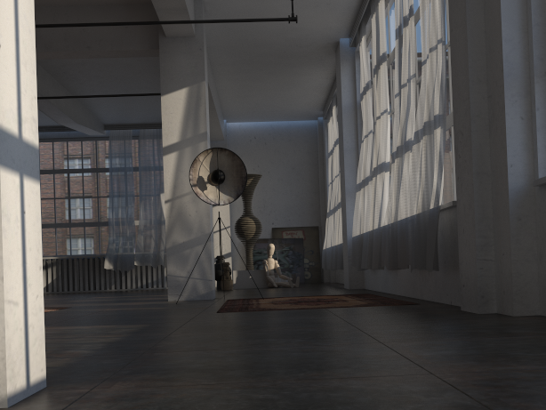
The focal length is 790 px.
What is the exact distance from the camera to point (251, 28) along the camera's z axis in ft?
39.2

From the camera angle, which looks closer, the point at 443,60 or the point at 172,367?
the point at 172,367

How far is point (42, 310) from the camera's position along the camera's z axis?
2627 millimetres

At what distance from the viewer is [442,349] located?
325 centimetres

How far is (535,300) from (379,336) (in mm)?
1557

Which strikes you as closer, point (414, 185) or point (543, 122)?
point (543, 122)

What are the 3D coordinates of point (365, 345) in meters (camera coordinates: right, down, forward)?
(0.42, 0.64, 3.53)

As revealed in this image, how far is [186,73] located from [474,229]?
6.03 meters

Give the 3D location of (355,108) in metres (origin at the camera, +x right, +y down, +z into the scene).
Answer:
(1.31, -1.54, 12.65)

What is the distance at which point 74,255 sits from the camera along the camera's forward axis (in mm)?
19170

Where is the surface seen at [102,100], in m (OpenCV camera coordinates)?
(-3.50, -2.13, 16.55)

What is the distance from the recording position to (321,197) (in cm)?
1903

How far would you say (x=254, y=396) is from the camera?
223cm

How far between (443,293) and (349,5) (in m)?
5.46

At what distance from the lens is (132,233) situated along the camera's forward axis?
61.8ft

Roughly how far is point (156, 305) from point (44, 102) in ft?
21.7

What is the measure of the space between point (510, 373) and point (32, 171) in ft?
5.50

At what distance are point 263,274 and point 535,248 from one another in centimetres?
1098

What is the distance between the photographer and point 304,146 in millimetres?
19494

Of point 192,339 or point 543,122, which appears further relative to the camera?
point 543,122

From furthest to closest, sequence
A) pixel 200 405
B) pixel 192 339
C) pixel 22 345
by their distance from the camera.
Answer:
1. pixel 192 339
2. pixel 22 345
3. pixel 200 405

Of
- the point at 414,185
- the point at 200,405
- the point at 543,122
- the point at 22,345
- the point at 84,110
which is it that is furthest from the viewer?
the point at 84,110

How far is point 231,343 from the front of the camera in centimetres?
390
